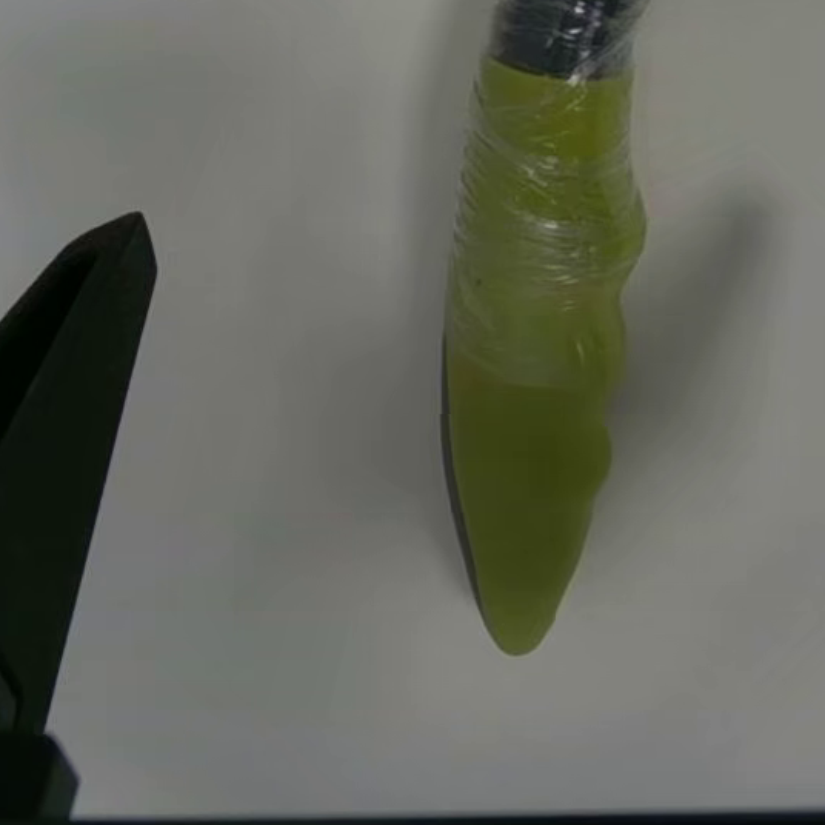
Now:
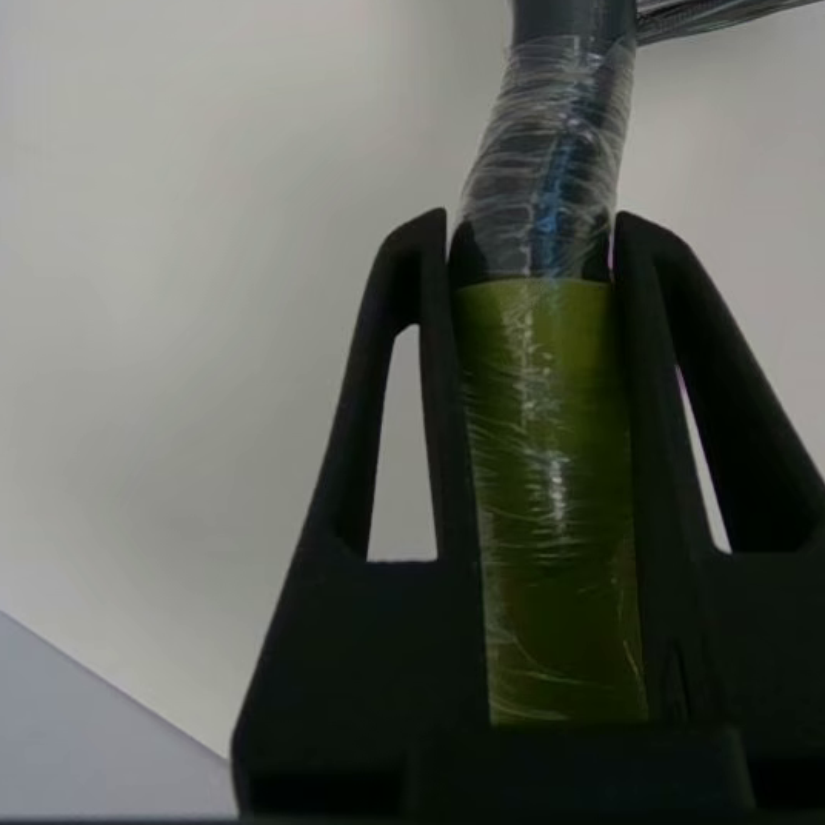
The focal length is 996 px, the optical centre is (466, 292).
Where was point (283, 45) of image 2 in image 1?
out of view
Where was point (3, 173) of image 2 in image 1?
out of view
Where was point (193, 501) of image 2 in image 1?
out of view
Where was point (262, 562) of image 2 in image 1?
hidden
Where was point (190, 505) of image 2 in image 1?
out of view
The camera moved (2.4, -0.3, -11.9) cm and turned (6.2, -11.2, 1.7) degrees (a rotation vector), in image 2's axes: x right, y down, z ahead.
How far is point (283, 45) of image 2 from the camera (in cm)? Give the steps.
Match in image 1: out of view, so can't triangulate
Estimated depth ≈ 29.9 cm
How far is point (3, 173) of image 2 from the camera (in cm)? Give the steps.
Match in image 1: out of view, so can't triangulate
Estimated depth ≈ 36.7 cm
